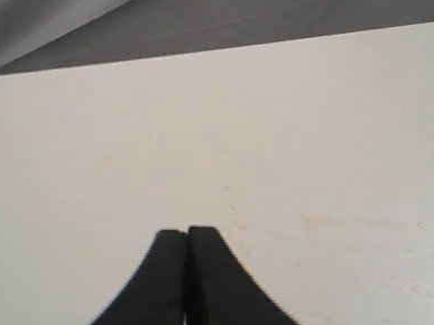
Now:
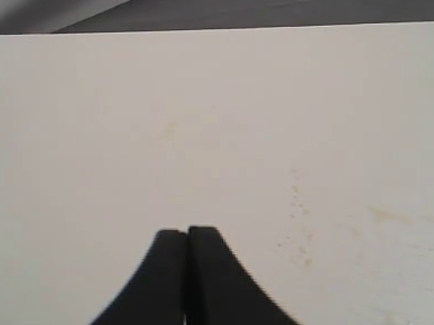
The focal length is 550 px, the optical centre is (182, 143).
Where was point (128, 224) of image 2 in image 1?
[69, 262]
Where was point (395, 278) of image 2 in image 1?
[332, 281]
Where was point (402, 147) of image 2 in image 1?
[328, 154]
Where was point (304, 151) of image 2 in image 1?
[238, 169]
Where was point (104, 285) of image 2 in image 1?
out of view
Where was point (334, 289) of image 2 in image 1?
[276, 300]
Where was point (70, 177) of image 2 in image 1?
[6, 221]
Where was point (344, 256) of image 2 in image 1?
[283, 266]
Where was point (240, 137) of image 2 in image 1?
[175, 161]
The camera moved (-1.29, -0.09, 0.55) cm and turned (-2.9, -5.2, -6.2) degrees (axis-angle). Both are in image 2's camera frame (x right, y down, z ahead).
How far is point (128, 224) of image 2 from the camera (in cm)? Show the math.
Same point in image 1: (69, 262)
Lens distortion: small
Without the rotation = (69, 262) rotated by (2.9, 5.2, 6.2) degrees = (111, 222)
Disparity in x = 111 - 128 = -17 px
Pixels from centre = 111 - 182 = -71 px
Depth = (focal length * move right - pixels from centre * move ahead) / disparity = (550 * (-1.29) - (-71) * 0.55) / (-17) = (-709.5 - (-39.05)) / (-17) = -670.45 / (-17) = 39.4 cm
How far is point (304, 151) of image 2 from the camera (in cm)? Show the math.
Same point in image 1: (238, 169)
Lens distortion: small
Without the rotation = (238, 169) rotated by (2.9, 5.2, 6.2) degrees = (287, 150)
Disparity in x = 287 - 304 = -17 px
Pixels from centre = 287 - 182 = 105 px
Depth = (focal length * move right - pixels from centre * move ahead) / disparity = (550 * (-1.29) - 105 * 0.55) / (-17) = (-709.5 - 57.75) / (-17) = -767.25 / (-17) = 45.1 cm
